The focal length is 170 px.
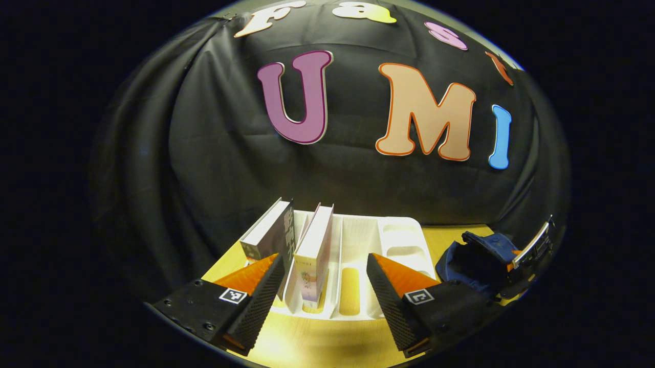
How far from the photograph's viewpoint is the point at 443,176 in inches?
17.29

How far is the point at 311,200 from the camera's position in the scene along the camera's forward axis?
0.533m

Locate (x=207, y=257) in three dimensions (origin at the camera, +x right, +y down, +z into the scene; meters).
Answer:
(-0.539, 0.350, 0.525)

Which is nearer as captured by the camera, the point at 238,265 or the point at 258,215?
the point at 238,265

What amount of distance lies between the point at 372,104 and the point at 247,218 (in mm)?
595

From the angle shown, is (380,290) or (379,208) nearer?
(380,290)

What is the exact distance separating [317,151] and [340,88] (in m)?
0.205

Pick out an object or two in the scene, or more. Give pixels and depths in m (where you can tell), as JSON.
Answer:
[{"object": "white slotted bookshelf", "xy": [358, 245], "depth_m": 0.388}, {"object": "dark blue schoolbag", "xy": [473, 260]}, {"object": "dark-covered book", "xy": [269, 232], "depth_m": 0.216}]

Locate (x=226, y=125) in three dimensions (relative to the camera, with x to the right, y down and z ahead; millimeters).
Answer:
(-310, -221, 400)

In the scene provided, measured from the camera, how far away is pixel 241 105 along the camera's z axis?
37.7cm

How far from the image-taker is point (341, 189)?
0.501m

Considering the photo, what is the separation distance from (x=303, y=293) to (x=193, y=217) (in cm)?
54.8

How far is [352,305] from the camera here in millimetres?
288

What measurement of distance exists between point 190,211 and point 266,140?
438mm

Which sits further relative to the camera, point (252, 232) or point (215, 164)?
point (215, 164)

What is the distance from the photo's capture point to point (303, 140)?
421mm

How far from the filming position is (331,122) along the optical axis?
1.290 ft

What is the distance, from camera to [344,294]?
0.323 m
